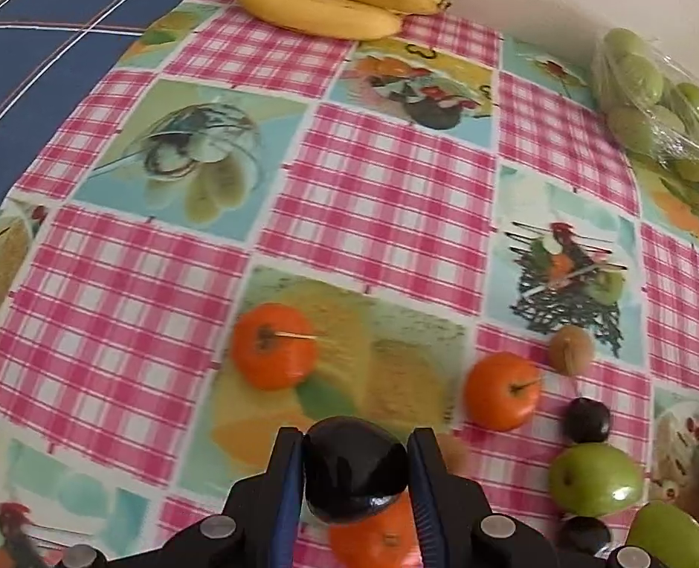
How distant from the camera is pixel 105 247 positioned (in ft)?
0.732

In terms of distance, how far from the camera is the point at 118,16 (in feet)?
1.100

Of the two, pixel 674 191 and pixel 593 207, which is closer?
pixel 593 207

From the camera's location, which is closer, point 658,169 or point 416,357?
point 416,357

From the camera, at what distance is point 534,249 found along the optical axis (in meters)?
0.266

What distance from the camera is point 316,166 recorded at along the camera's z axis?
269mm

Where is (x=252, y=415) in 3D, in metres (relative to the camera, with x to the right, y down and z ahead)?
(-0.044, 0.059, 0.196)

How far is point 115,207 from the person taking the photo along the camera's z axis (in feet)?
0.771

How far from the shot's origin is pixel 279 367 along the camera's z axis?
182mm

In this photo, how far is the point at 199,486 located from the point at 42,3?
1.706 ft

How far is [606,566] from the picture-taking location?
63 millimetres

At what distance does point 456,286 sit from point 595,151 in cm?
20.1

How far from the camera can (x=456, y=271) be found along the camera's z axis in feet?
0.815

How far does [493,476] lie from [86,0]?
54.4cm

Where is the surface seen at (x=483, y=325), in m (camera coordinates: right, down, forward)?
(0.072, 0.021, 0.236)

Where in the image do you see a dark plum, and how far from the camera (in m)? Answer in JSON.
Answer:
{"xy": [354, 470], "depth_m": 0.107}

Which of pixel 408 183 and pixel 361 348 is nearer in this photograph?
pixel 361 348

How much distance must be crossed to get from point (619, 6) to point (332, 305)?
0.416 m
